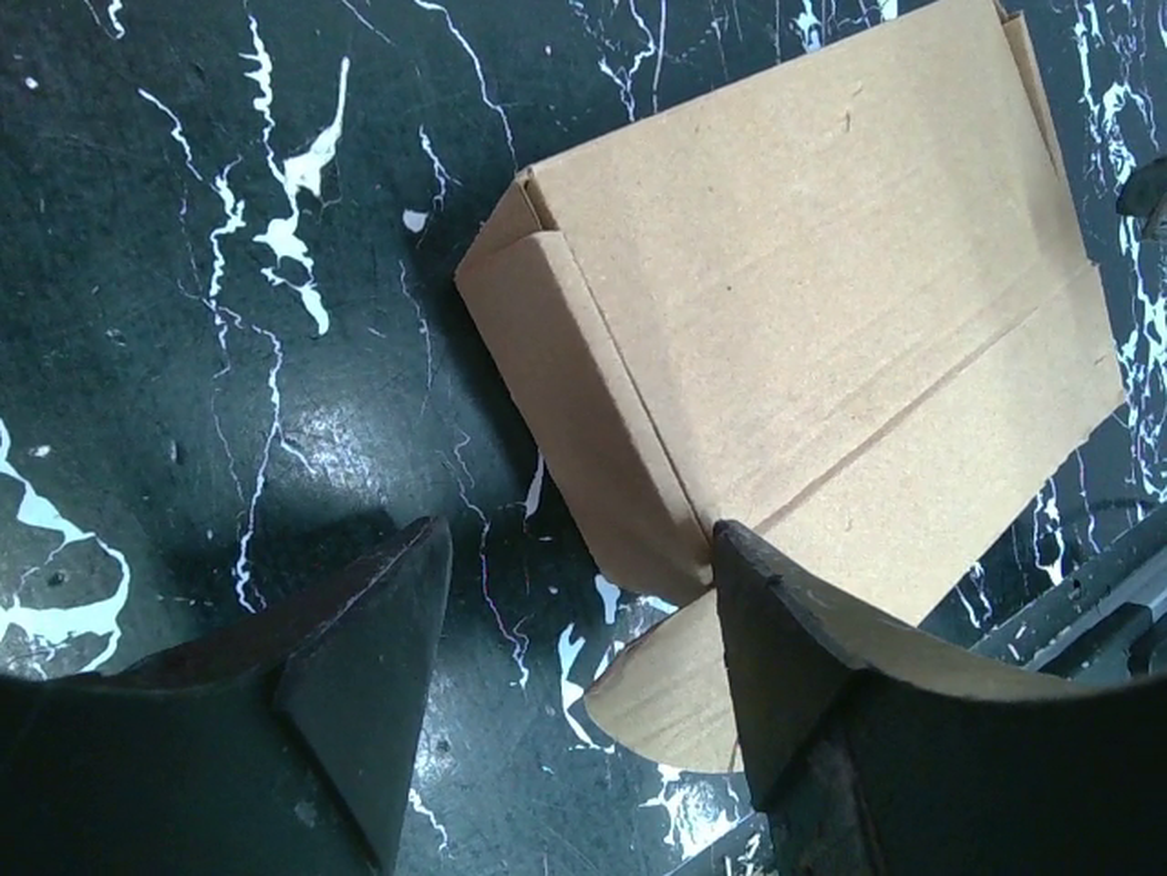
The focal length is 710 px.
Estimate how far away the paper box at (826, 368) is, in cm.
17.5
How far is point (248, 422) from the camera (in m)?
0.154
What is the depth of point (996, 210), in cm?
20.1
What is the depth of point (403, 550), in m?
0.121
